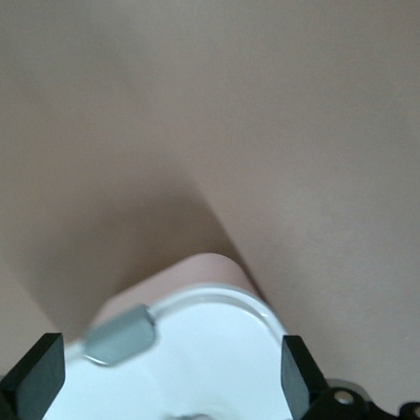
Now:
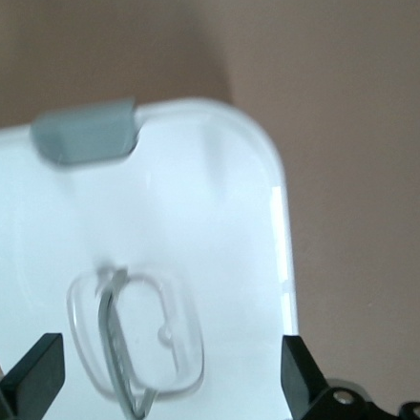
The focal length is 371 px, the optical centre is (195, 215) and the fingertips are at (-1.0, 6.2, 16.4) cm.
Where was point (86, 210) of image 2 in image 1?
[140, 386]
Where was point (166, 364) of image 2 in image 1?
out of view
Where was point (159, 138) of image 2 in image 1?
[173, 323]
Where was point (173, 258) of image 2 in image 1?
[216, 397]
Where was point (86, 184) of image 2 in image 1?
[134, 369]
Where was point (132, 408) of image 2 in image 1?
out of view
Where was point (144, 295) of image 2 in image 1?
out of view
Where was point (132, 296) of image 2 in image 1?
out of view
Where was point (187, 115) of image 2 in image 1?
[188, 302]
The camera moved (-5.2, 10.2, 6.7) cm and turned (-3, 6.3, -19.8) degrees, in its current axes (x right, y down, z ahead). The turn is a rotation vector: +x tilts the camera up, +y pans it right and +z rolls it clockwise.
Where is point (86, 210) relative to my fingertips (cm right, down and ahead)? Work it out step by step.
Match in image 1: (140, 386)
Lens distortion: small
With the camera's turn undone = (140, 386) rotated by (3, -6.3, 19.8) degrees = (47, 332)
Shift in y = 332 - 210 = 122 px
Pixels from centre = 332 - 215 = 117 px
Depth = (focal length × move down - pixels from centre × move ahead) / shift = (371 × 10.2 - 117 × 6.7) / 122 = (3784.2 - 783.9) / 122 = 3000.3 / 122 = 24.6 cm
Right of the camera = (x - centre x) × depth / focal length = (86 - 195) × 24.6 / 371 = -7.2 cm
Down from the camera = (y - centre y) × depth / focal length = (210 - 215) × 24.6 / 371 = -0.3 cm
Offset = (right, down, depth) - fingertips = (-7.2, -0.3, 24.6) - (-1.0, 6.2, 16.4) = (-6.2, -6.5, 8.2) cm
If I closed now, would that point be between the fingertips? no
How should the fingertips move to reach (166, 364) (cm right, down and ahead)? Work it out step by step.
Match in image 1: out of view, so can't triangulate
Depth ≈ 29.1 cm
Right of the camera = (x - centre x) × depth / focal length = (166 - 195) × 29.1 / 371 = -2.3 cm
Down from the camera = (y - centre y) × depth / focal length = (364 - 215) × 29.1 / 371 = 11.7 cm
Offset = (right, down, depth) - fingertips = (-2.3, 11.7, 29.1) - (-1.0, 6.2, 16.4) = (-1.3, 5.5, 12.7) cm
If I closed now, would that point be between the fingertips? no
